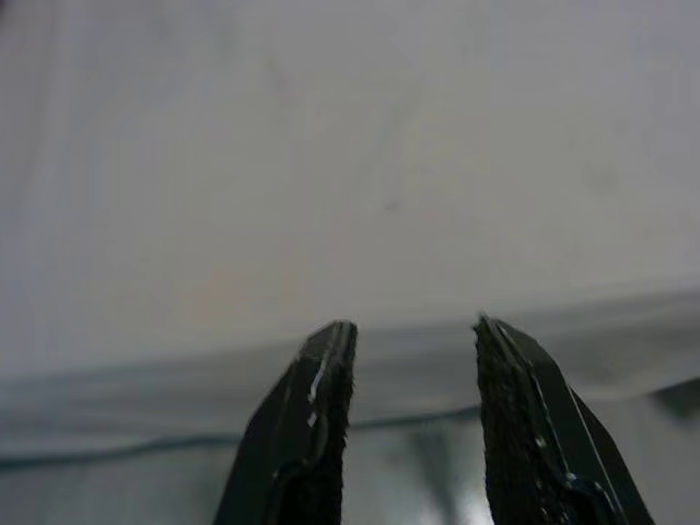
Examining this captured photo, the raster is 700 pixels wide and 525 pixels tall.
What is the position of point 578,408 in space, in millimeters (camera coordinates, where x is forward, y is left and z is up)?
(76, -38, -24)

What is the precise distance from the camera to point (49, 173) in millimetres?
396

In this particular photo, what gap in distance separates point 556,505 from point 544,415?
13mm

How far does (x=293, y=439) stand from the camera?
0.07m

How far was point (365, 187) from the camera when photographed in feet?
1.34

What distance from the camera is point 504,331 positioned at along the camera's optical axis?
98 millimetres

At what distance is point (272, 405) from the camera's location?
7.9 centimetres

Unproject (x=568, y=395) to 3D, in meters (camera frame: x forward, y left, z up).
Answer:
(0.078, -0.037, -0.023)

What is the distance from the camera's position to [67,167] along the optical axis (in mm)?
401

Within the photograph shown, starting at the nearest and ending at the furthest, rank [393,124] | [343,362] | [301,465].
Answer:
[301,465] → [343,362] → [393,124]

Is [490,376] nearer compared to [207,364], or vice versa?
[490,376]

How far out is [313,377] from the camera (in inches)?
3.34

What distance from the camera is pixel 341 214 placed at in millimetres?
391

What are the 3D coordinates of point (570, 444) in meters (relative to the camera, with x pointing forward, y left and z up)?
(0.070, -0.034, -0.028)

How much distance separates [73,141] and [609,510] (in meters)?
0.48

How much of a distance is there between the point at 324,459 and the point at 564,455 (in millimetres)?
38

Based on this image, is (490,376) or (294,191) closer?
(490,376)

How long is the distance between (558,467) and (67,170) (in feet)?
1.49

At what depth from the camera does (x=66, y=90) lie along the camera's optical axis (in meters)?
0.45

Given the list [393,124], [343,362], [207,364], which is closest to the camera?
[343,362]

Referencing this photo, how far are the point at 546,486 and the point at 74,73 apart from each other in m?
0.56

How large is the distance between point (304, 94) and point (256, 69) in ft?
0.21

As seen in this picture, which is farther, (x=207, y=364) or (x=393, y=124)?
(x=393, y=124)
